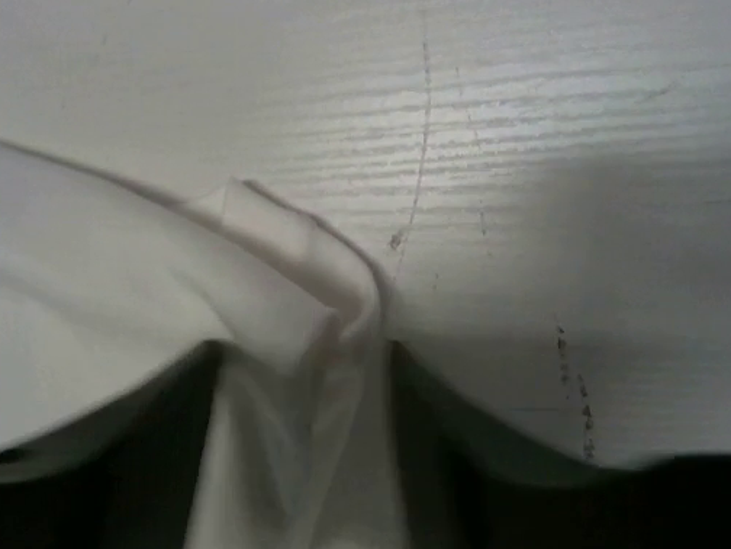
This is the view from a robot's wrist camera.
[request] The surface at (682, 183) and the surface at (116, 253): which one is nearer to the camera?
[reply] The surface at (682, 183) is in front.
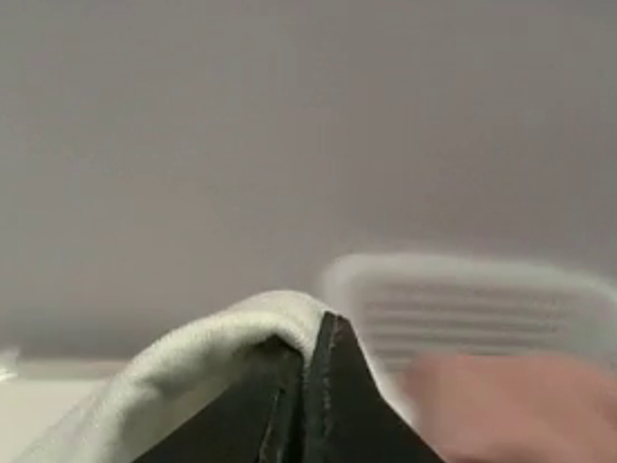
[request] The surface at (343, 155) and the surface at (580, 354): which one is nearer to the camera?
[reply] The surface at (343, 155) is in front.
